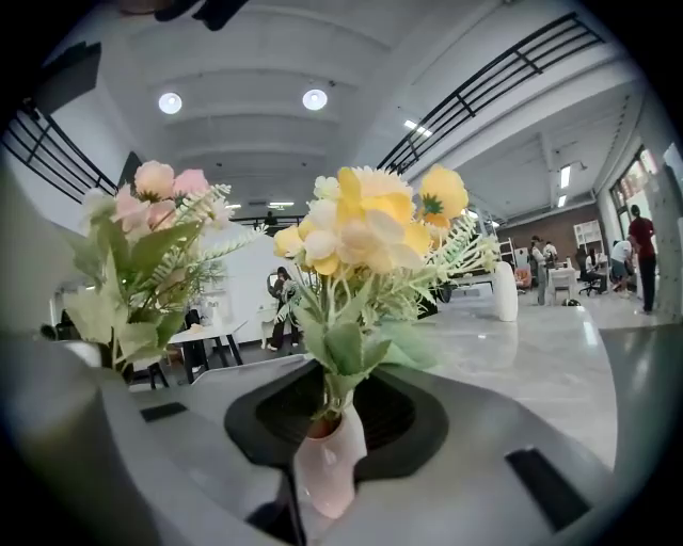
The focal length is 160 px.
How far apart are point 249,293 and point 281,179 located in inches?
181.43

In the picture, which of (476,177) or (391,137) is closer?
(476,177)

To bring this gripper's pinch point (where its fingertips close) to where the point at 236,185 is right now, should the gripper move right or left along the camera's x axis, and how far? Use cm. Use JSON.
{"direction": "left", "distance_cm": 392.7}

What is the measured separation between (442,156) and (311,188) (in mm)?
5527

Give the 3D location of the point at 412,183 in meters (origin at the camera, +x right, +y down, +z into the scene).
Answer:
(1.155, -1.506, 2.279)

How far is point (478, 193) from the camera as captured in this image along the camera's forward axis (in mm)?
2428

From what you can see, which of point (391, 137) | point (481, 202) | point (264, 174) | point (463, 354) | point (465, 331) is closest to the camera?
point (463, 354)

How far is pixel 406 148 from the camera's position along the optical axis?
233.6cm

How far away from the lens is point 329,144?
4.329 metres

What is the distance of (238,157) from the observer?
391.8 centimetres

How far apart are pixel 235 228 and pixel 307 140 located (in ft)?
11.487

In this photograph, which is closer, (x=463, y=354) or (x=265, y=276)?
(x=463, y=354)

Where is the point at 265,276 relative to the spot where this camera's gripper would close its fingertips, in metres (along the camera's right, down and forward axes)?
(-1.678, -0.049, 3.265)

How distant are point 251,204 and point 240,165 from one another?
2.018 m

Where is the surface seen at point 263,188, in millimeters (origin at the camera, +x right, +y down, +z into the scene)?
(-3058, -3463, 5477)

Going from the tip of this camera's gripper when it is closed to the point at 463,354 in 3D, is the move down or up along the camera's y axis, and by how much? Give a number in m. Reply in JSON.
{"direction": "down", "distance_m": 0.131}

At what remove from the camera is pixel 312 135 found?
392.8 cm

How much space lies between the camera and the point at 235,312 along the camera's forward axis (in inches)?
109.55

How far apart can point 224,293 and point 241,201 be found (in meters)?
4.986

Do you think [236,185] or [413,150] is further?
[236,185]

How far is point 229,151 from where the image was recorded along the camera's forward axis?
362.3 centimetres

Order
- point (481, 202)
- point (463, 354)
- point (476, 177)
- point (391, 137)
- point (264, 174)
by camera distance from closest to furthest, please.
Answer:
point (463, 354), point (476, 177), point (481, 202), point (391, 137), point (264, 174)

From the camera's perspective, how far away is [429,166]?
191.6 cm

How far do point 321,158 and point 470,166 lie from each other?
4.811 meters

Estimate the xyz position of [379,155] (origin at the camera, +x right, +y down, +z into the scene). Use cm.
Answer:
(118.2, -377.6, 423.6)

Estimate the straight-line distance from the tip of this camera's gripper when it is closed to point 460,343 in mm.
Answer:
439

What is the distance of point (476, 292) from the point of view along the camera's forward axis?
216.9 centimetres
